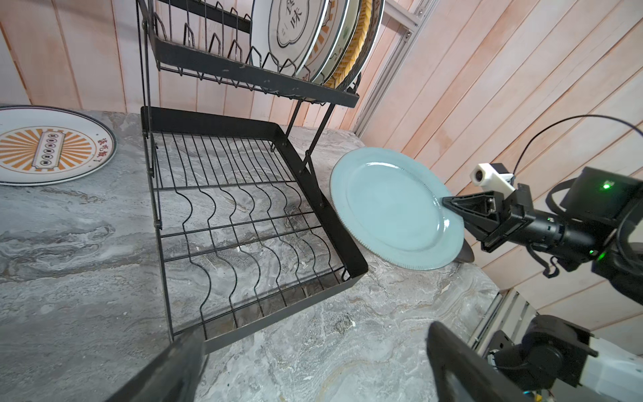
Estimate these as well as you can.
(1) In the gripper's own frame, what is the left/right and up/down move toward the yellow woven-look plate at 353,49? [cm] Digits only. Positive means right and down.
Solution: (5.7, -13.0)
(2) Measure how far the grey-blue plate at 387,193 is from the gripper's fingertips. [cm] Digits only.
Solution: 31.0
(3) How distant is the dish rack at 260,253 from the gripper fingertips? [cm] Digits only.
Solution: 31.2
(4) Forward gap along the gripper's axis between gripper tips and the yellow woven-look plate at 353,49? [cm] Digits only.
Solution: 29.9
